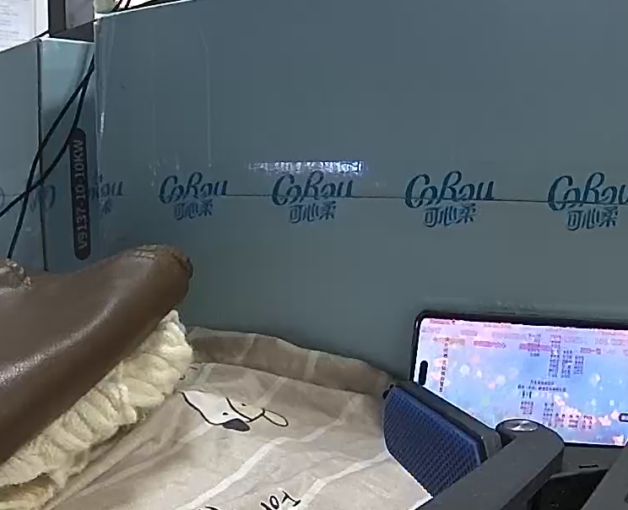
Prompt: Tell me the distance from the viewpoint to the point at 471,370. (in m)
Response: 0.351 m

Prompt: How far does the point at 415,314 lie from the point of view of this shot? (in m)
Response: 0.378 m

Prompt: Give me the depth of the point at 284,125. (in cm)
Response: 39.4 cm

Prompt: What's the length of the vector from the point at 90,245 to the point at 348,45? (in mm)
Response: 302 mm

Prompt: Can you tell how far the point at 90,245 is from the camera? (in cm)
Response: 53.9 cm

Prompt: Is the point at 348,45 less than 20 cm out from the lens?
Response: no

